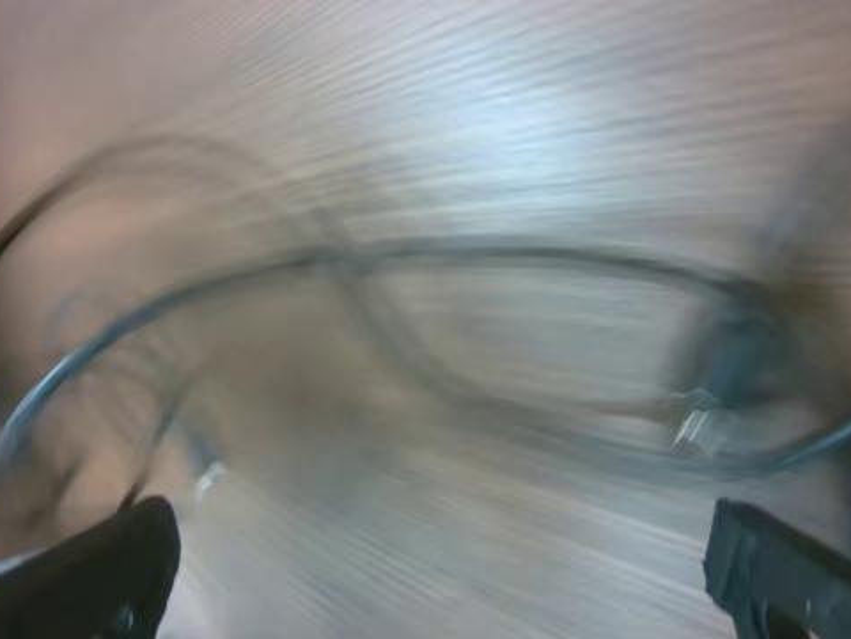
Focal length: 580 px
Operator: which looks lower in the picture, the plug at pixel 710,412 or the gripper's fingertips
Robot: The gripper's fingertips.
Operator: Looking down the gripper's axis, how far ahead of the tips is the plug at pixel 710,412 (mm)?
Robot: 26 mm.
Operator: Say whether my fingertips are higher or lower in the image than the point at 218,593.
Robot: Higher.
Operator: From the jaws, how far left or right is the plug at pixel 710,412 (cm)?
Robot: 5 cm to the right.
